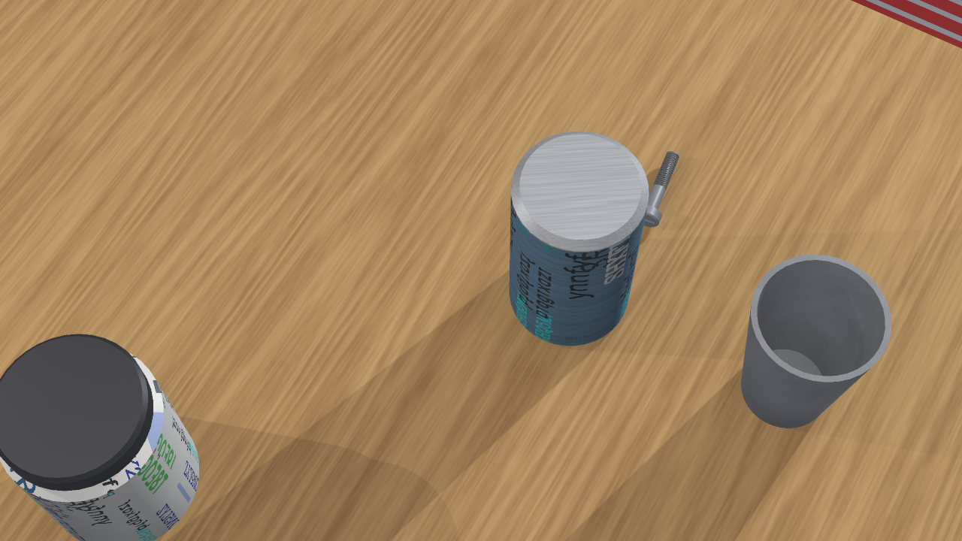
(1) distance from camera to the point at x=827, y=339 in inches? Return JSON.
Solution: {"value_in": 28.2}
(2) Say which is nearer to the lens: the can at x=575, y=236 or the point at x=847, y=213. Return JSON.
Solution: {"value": "can at x=575, y=236"}
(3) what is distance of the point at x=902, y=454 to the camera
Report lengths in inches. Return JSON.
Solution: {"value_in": 28.3}
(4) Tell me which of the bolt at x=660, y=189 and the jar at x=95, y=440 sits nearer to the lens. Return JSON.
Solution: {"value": "jar"}
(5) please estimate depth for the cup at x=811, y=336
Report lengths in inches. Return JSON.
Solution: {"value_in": 28.5}
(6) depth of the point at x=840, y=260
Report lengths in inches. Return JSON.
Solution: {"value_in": 26.3}
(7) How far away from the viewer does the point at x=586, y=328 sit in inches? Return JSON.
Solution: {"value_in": 28.6}
